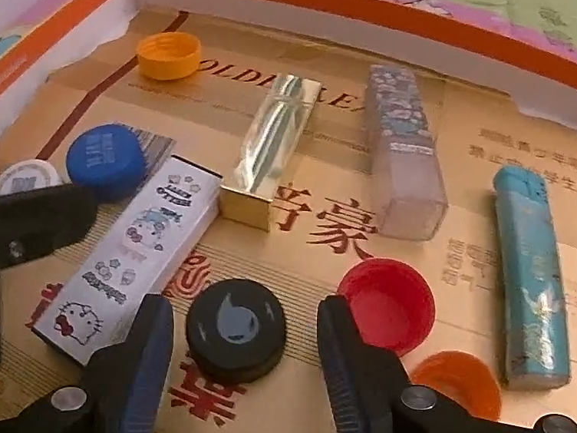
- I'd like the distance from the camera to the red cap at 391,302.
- 14.0cm
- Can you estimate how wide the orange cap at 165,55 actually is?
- 3.1cm
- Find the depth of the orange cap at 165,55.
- 21.7cm
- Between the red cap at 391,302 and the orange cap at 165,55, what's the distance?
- 15.0cm
